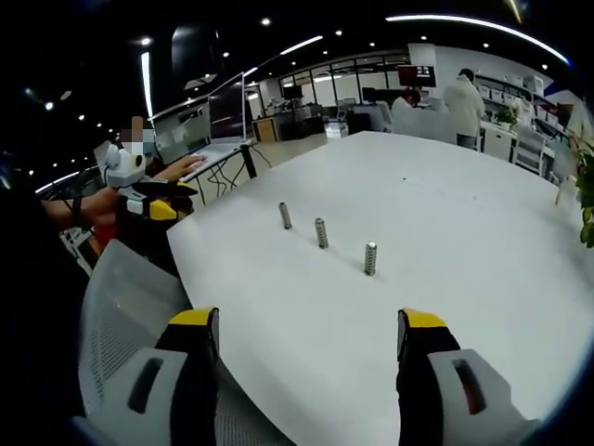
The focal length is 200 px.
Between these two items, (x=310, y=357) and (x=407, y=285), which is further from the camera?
(x=407, y=285)

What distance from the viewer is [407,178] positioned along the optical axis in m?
0.505

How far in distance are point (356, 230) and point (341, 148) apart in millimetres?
616

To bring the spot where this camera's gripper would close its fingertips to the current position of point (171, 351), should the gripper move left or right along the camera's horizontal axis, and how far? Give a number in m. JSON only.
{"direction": "left", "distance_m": 0.062}

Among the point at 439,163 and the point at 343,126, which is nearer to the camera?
the point at 439,163

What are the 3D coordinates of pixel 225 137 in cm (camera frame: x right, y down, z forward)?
(-30.8, -34.5, 66.0)

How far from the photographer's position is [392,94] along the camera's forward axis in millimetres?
4161

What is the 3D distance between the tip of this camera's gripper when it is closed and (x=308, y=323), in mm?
129

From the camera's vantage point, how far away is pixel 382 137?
37.05 inches

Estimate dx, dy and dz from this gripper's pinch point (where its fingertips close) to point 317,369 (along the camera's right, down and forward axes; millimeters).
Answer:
(11, 102, 58)

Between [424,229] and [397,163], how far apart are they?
37.2 centimetres

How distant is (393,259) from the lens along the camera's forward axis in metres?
0.293

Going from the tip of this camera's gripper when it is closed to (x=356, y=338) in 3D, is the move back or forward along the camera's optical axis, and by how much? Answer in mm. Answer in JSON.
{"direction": "forward", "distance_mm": 81}

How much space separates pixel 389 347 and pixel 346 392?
74 mm

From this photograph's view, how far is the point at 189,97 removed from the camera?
13.617 ft

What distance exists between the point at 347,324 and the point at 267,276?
0.155 meters

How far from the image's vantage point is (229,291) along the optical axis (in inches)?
11.93

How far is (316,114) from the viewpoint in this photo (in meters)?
4.890

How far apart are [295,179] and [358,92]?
19.358 ft

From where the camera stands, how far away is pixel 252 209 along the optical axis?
20.28 inches

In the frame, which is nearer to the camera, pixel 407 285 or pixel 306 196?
pixel 407 285

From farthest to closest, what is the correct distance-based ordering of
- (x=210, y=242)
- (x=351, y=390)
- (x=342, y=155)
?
(x=342, y=155) → (x=210, y=242) → (x=351, y=390)

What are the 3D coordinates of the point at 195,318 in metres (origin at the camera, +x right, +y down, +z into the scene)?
(-0.059, 0.049, 0.086)

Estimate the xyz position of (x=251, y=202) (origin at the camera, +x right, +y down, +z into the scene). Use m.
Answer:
(-0.155, -0.074, 0.557)

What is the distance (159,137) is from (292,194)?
6.055 meters

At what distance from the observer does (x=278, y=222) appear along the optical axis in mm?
441

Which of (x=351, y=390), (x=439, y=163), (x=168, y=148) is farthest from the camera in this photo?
(x=168, y=148)
